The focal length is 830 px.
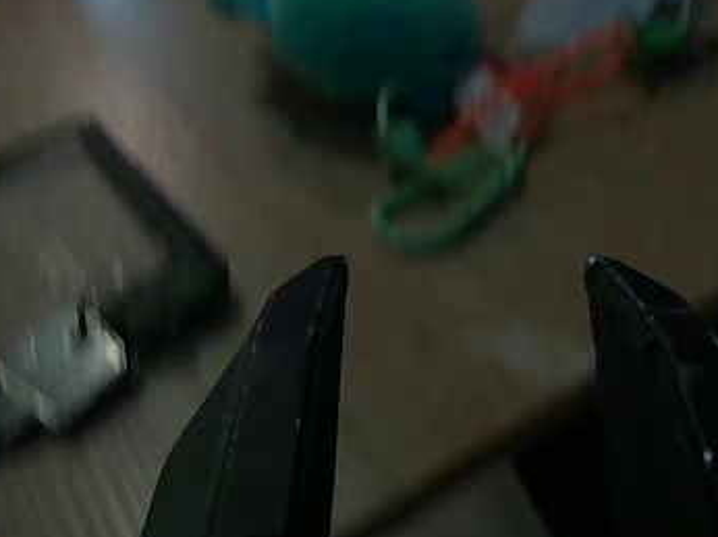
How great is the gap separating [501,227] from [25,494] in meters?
0.12

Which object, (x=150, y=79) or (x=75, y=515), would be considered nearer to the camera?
(x=75, y=515)

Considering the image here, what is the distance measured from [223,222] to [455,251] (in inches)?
2.58

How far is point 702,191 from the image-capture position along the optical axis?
8.12 inches

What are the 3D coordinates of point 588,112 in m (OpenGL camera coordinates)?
(0.068, 0.046, -0.238)

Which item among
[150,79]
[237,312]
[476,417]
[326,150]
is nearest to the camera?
[476,417]

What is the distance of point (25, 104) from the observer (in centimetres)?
29.5

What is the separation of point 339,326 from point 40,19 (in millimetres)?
309

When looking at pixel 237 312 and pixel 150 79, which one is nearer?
pixel 237 312

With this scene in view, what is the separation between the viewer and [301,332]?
90mm

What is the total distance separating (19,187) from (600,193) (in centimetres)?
17.1

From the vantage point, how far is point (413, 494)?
0.520 ft

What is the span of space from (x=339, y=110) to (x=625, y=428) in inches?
7.16

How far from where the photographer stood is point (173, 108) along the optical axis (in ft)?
0.91

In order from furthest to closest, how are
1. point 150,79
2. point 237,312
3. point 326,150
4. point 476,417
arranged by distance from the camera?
point 150,79
point 326,150
point 237,312
point 476,417

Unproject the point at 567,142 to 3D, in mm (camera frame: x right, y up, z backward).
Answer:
(59, 36, -229)

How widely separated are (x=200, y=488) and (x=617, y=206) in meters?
0.16

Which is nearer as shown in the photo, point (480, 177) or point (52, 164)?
point (480, 177)

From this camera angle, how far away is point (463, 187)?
21.8cm

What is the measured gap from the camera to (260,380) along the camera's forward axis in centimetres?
8.3

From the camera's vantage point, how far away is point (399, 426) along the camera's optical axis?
170mm

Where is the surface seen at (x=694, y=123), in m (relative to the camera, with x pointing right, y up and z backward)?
(0.096, 0.041, -0.227)

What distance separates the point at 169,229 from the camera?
22.2cm
